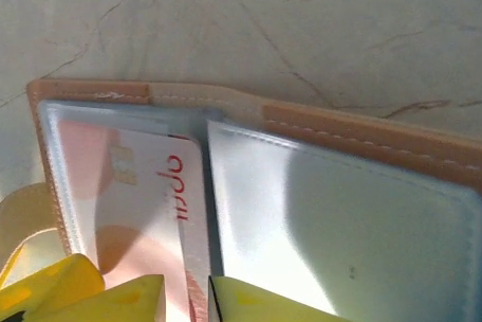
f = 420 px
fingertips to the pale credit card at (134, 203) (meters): 0.036
